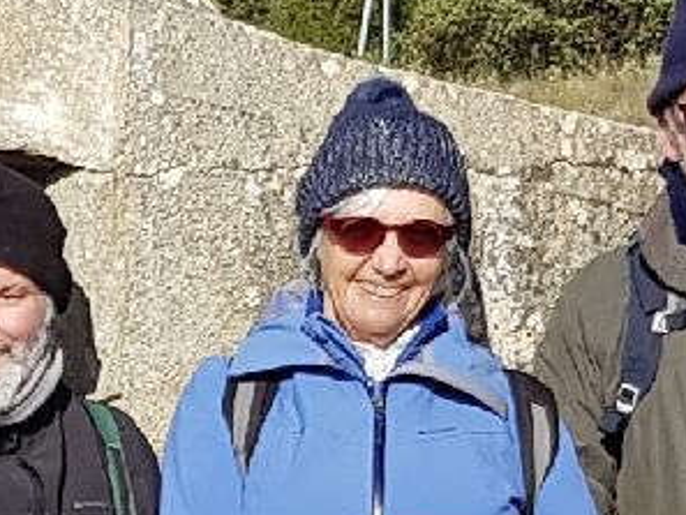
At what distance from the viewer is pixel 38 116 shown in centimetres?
419

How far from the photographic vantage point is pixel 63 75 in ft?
13.7

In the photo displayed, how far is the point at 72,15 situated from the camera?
419 centimetres

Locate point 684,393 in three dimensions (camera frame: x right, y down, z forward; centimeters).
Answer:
(37, 15, 353)

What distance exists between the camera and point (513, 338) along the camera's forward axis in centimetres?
457

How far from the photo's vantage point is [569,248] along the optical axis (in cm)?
471

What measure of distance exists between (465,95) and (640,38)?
26703 mm

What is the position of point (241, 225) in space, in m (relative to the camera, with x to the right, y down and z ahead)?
(-0.14, -0.04, 4.29)

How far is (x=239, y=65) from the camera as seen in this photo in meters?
4.30

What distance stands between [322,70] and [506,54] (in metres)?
27.9

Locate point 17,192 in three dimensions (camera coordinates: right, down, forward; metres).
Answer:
(-0.37, -0.07, 3.46)

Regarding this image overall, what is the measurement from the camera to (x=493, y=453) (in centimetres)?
338

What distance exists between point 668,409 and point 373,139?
46cm

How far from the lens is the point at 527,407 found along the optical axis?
3.42 m

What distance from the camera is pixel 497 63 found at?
32338 millimetres
